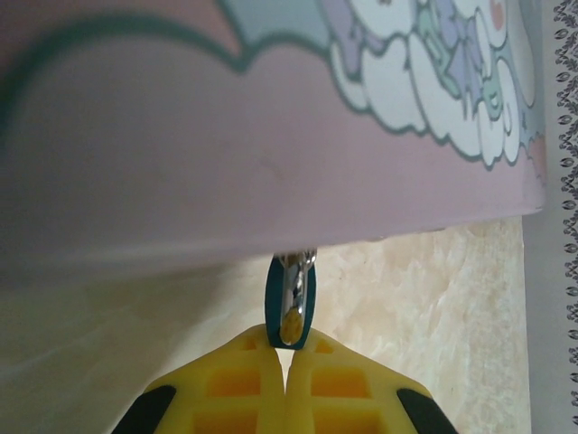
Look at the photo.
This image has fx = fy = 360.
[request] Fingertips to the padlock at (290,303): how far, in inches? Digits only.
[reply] 0.8
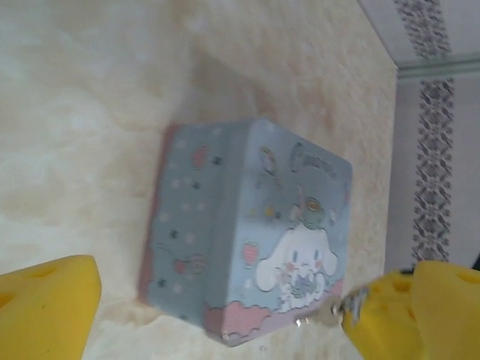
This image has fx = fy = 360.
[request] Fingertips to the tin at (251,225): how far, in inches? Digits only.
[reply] 4.3
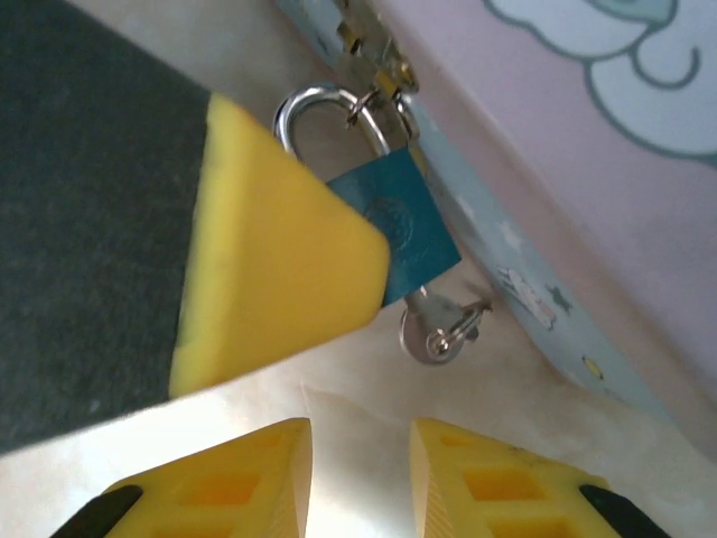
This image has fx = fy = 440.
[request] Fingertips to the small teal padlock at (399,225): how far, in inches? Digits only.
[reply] 1.8
